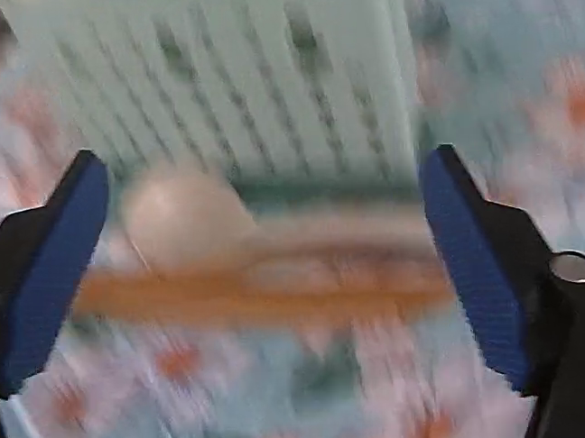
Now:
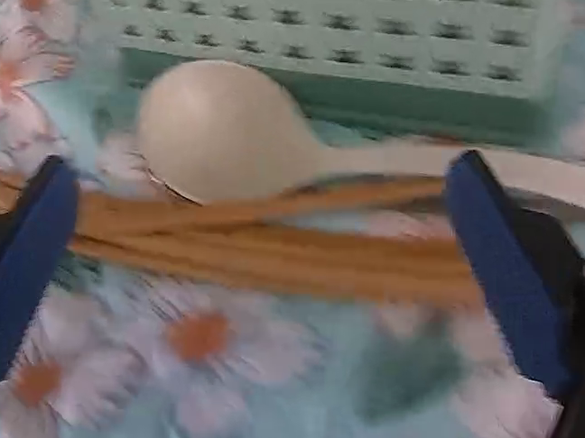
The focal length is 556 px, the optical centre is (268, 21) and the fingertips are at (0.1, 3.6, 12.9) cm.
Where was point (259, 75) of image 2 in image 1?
[210, 180]
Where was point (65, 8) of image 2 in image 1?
[62, 133]
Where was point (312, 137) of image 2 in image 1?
[250, 220]
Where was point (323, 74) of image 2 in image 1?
[253, 175]
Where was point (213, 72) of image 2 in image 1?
[176, 181]
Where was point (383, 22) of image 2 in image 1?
[287, 141]
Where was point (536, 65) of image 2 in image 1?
[395, 160]
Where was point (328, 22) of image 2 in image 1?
[249, 143]
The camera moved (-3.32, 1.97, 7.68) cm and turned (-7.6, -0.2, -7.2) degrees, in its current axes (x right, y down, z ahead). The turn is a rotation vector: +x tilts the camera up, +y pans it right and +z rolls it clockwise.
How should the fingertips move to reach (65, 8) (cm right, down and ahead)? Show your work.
In image 1: (62, 133)
Lens distortion: too large to triangulate
Estimated depth ≈ 27.7 cm
Right of the camera ≈ -10.6 cm
Down from the camera ≈ -0.7 cm
Offset = (right, down, depth) - fingertips = (-10.6, -0.7, 27.7) - (0.1, 3.6, 12.9) = (-10.7, -4.3, 14.8) cm
Between the fingers? no
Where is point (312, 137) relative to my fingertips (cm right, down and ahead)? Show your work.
In image 1: (250, 220)
Lens distortion: small
Corrected for the turn = (250, 220) rotated by (7.6, 0.2, 7.2) degrees = (233, 137)
Disparity in x = 233 - 312 = -79 px
Pixels from centre = 233 - 268 = -35 px
Depth = (focal length * move right - pixels from centre * move ahead) / disparity = (556 * (-3.32) - (-35) * 7.68) / (-79) = (-1845.92 - (-268.8)) / (-79) = -1577.12 / (-79) = 20.0 cm
Right of the camera = (x - centre x) * depth / focal length = (312 - 268) * 20.0 / 556 = 1.6 cm
Down from the camera = (y - centre y) * depth / focal length = (137 - 21) * 20.0 / 556 = 4.2 cm
Offset = (right, down, depth) - fingertips = (1.6, 4.2, 20.0) - (0.1, 3.6, 12.9) = (1.5, 0.6, 7.1) cm
Between the fingers? no
